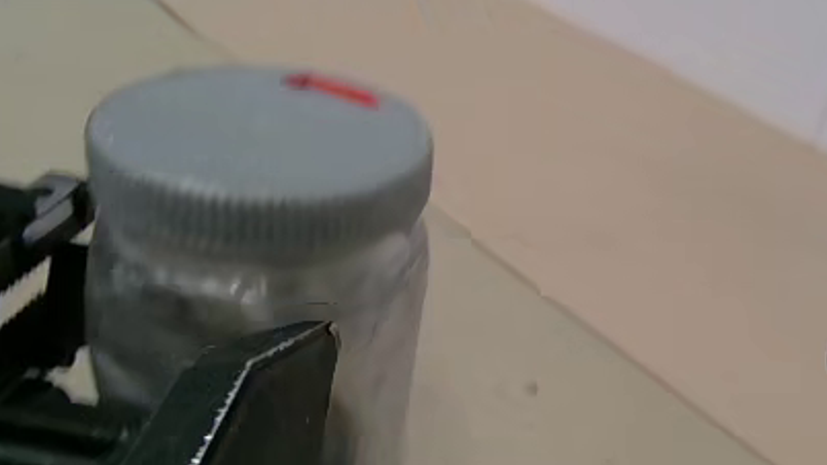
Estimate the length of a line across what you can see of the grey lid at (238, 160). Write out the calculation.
Physical size ≈ 5.0 cm
Edge pixels: (88, 155), (431, 167)
Size in pixels = √((431 - 88)² + (167 - 155)²) = 343 px
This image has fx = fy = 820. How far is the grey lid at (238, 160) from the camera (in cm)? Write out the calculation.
Distance from the camera = focal length × physical size / size in pixels = 820 × 5.0 / 343 = 12.0 cm
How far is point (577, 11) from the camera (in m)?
0.854
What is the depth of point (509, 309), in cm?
38.9
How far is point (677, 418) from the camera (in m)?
0.350
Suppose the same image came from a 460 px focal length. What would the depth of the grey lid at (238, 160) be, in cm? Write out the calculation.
Distance from the camera = focal length × physical size / size in pixels = 460 × 5.0 / 343 = 6.7 cm
